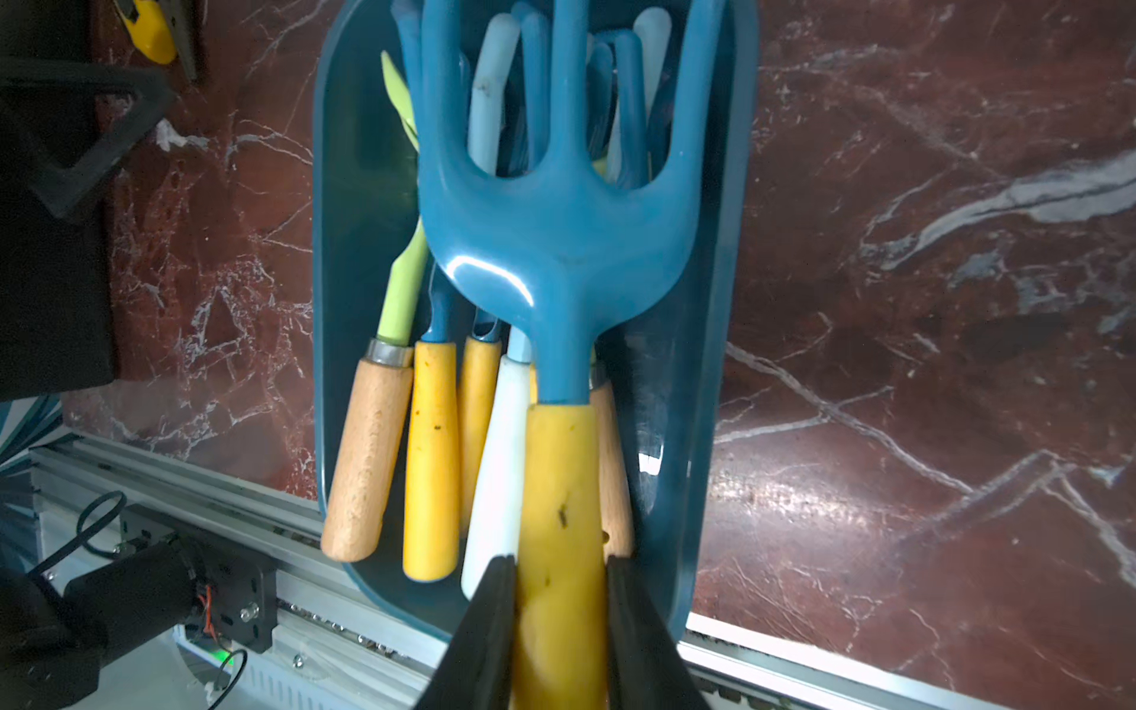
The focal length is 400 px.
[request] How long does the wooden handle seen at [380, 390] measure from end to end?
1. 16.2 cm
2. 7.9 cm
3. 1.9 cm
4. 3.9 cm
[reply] 2. 7.9 cm
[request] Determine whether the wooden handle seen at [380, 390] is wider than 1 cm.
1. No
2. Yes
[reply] 2. Yes
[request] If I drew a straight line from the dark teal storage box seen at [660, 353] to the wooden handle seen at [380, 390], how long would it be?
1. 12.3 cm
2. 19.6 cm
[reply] 1. 12.3 cm
